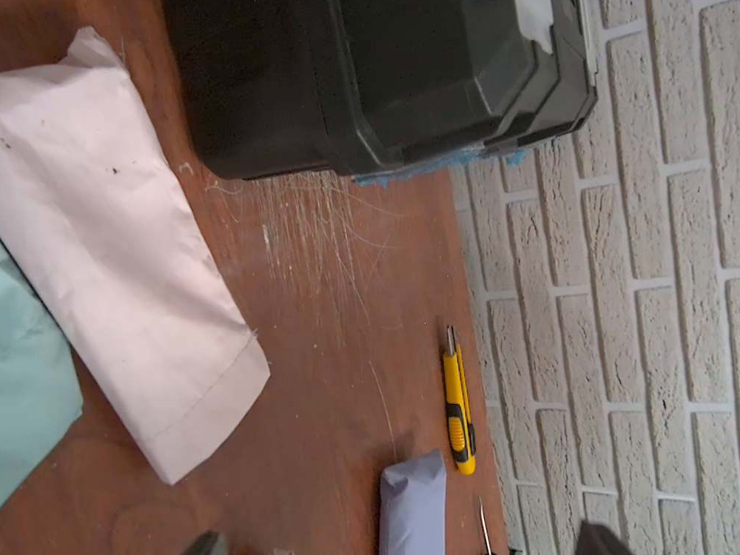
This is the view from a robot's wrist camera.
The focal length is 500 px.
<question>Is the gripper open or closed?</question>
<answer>The gripper looks open, with its two dark tips set well apart at the bottom edge.</answer>
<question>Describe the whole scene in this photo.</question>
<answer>A scratched reddish-brown wooden surface holds a black plastic case, a pale pink packet, a light teal item, a lavender wrapped object and a yellow and black cutter. A wall with a pale brick pattern and white mortar lines runs along the right side. Dark, blurry tips, probably the gripper's, show at the bottom edge.</answer>
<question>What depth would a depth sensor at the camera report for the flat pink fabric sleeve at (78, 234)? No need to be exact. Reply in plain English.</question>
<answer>20cm from the camera.</answer>
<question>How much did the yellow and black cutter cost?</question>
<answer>The photo doesn't show what the cutter cost, so I can't tell.</answer>
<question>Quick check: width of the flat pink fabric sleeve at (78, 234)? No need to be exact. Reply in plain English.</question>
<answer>Around 7cm across.</answer>
